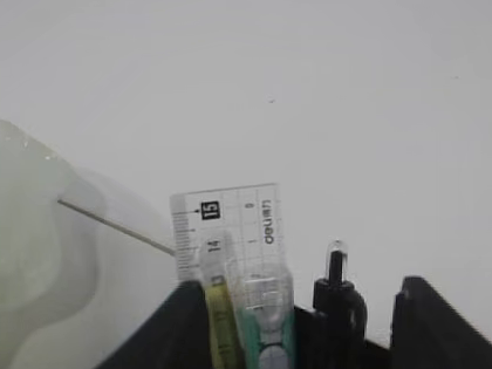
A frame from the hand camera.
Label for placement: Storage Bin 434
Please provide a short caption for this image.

Ruler and pens against a pale background

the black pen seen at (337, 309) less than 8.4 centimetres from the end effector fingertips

yep

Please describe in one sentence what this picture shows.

The picture shows a clear ruler and several pen-like items standing upright against a pale, plain background, with a blurred whitish rounded object at the left and dark shapes along the bottom edge.

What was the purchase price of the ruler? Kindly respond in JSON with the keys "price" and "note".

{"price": null, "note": "The price of the ruler cannot be determined from the photo."}

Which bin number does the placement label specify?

Bin 434

